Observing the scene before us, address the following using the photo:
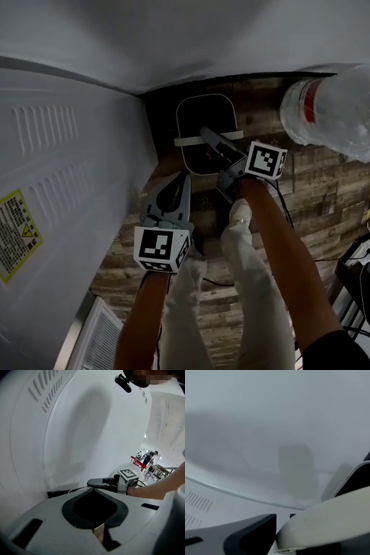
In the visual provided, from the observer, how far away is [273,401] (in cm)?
16.2

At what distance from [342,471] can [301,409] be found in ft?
0.697

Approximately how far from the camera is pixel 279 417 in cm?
17.7

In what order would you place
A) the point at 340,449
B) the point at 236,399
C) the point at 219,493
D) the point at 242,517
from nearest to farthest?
the point at 236,399 < the point at 340,449 < the point at 242,517 < the point at 219,493

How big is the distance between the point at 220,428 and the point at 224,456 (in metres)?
0.082

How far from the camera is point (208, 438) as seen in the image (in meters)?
0.210

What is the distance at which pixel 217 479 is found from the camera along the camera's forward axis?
28.1 centimetres

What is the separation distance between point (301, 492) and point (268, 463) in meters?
0.154

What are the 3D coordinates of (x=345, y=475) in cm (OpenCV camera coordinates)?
(22.0, 3.8, 22.9)

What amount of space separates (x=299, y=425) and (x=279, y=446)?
69 millimetres

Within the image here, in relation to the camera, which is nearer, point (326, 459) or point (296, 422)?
point (296, 422)

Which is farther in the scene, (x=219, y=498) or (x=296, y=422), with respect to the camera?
(x=219, y=498)

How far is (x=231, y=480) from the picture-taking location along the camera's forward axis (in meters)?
0.275

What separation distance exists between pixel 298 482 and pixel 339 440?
16.6cm

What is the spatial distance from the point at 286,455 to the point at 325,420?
0.124 metres

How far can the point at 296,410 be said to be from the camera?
0.166 m

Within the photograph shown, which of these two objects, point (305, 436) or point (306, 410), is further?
point (305, 436)

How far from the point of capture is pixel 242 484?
281 mm

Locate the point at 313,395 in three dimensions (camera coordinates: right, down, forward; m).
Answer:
(0.071, -0.140, 0.146)

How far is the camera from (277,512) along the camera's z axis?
30.0cm

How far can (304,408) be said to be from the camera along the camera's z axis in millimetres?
162

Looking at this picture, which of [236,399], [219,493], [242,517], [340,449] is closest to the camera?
[236,399]

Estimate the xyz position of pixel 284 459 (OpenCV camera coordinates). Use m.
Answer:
(0.018, -0.008, 0.224)
